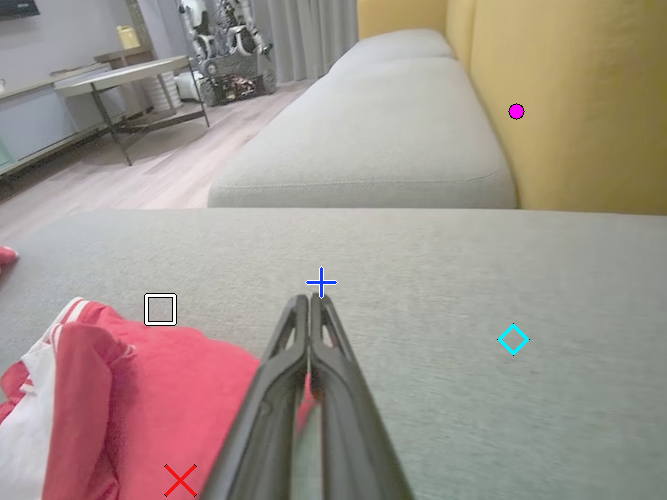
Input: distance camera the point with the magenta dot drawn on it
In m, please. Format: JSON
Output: {"answer_m": 0.653}
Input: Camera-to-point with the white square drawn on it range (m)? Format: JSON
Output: {"answer_m": 0.298}
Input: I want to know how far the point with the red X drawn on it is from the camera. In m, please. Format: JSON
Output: {"answer_m": 0.149}
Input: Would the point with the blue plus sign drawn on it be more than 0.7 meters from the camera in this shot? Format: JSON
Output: {"answer": false}
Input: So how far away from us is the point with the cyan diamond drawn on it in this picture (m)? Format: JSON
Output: {"answer_m": 0.234}
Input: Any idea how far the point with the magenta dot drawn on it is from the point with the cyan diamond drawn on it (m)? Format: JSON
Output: {"answer_m": 0.559}
